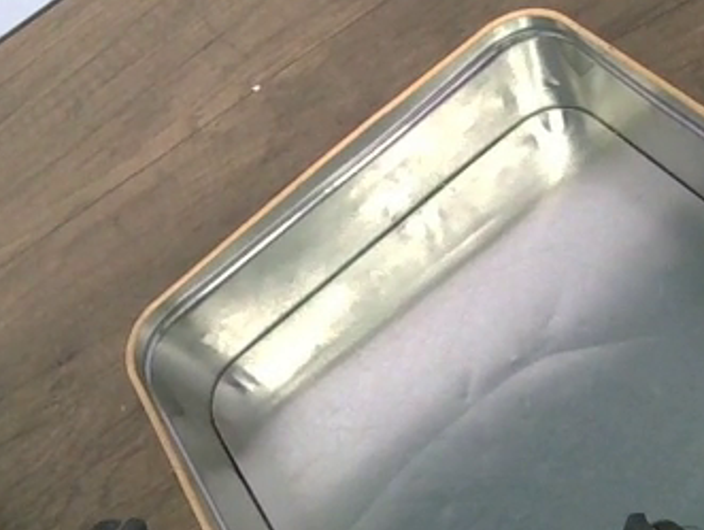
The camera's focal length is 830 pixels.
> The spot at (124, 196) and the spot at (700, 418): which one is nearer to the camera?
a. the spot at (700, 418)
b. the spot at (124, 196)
a
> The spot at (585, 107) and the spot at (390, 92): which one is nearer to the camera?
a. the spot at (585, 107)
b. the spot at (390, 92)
a
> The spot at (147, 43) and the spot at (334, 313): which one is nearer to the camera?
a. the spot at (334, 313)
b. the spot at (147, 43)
a
